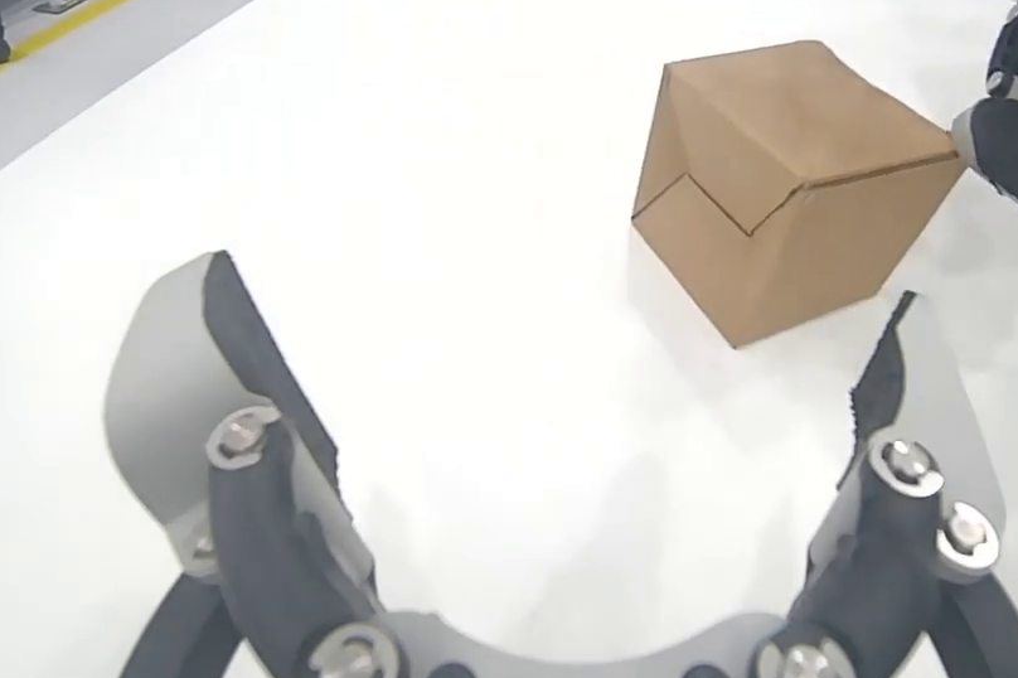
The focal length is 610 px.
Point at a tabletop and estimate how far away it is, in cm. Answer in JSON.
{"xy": [321, 101], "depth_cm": 33.3}
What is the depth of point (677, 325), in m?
0.243
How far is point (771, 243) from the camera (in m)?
0.205
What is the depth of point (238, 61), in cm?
35.6
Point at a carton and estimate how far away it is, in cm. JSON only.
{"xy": [785, 187], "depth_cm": 19.2}
